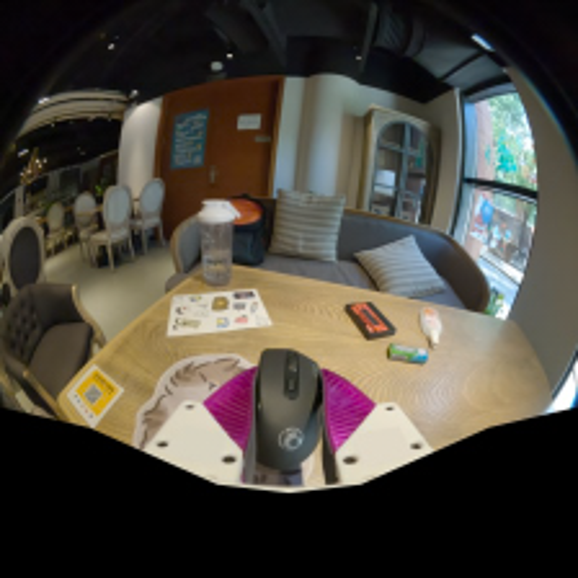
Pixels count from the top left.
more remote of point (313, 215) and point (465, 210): point (465, 210)
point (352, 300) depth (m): 0.59
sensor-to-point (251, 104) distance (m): 2.14
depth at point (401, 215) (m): 2.18
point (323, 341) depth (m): 0.44
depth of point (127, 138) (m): 2.29
